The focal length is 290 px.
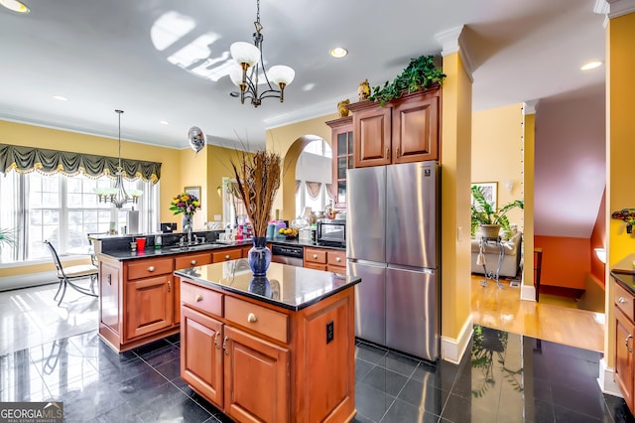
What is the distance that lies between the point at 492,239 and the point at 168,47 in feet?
18.1

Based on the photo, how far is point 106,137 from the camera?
5879mm

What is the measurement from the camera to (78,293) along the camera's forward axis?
475 centimetres

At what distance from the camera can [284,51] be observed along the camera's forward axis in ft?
9.16

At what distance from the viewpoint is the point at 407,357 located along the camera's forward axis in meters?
2.68

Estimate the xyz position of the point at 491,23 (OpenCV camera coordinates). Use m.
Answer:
(1.43, -1.54, 2.36)

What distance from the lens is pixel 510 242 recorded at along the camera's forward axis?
17.4 ft

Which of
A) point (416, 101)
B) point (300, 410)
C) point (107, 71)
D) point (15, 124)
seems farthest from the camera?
point (15, 124)

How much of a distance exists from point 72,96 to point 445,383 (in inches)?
222

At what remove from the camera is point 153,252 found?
10.0 feet

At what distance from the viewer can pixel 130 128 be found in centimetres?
571

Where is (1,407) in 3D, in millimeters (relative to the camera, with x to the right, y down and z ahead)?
(-2144, 1329, 1955)

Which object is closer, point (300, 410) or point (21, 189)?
point (300, 410)

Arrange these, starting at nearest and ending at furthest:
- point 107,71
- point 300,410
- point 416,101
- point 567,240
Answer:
1. point 300,410
2. point 416,101
3. point 107,71
4. point 567,240

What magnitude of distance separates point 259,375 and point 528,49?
3544 mm

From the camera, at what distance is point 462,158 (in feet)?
9.21

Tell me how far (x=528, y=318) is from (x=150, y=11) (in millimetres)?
5082

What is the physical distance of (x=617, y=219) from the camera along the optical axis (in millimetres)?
2148

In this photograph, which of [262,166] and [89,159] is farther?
[89,159]

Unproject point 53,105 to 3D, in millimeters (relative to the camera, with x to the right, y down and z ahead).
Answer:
(-4071, -1627, 4438)

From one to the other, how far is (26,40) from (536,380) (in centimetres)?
532

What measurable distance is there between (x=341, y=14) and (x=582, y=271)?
24.1 feet

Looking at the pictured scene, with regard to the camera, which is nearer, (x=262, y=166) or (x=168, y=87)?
(x=262, y=166)
